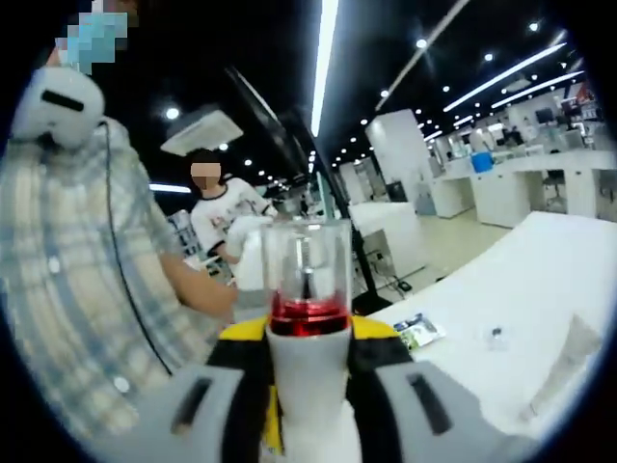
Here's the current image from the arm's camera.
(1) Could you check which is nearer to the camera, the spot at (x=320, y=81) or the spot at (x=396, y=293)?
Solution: the spot at (x=396, y=293)
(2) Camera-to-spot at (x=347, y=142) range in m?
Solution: 4.72 metres
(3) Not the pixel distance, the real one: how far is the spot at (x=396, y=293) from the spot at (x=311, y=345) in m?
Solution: 1.91 metres
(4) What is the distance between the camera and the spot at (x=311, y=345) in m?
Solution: 0.08 metres
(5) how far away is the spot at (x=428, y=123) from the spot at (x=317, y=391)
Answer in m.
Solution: 5.92 metres
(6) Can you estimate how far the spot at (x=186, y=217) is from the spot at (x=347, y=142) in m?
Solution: 4.46 metres
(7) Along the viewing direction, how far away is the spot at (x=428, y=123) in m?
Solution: 4.14 metres
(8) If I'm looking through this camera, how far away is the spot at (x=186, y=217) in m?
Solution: 4.35 metres
